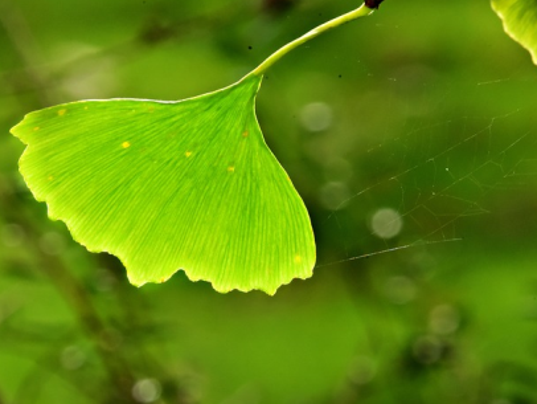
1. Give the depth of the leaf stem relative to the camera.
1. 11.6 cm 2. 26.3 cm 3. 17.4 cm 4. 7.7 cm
2. 26.3 cm
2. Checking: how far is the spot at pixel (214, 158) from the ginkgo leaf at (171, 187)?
1.2 cm.
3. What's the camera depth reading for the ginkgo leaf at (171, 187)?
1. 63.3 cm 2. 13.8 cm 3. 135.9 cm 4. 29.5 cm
4. 29.5 cm
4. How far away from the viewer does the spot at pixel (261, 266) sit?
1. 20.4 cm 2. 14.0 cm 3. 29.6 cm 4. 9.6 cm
3. 29.6 cm
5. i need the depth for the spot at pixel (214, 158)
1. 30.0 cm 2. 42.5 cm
1. 30.0 cm
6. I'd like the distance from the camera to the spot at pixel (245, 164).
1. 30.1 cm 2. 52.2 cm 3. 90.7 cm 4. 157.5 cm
1. 30.1 cm
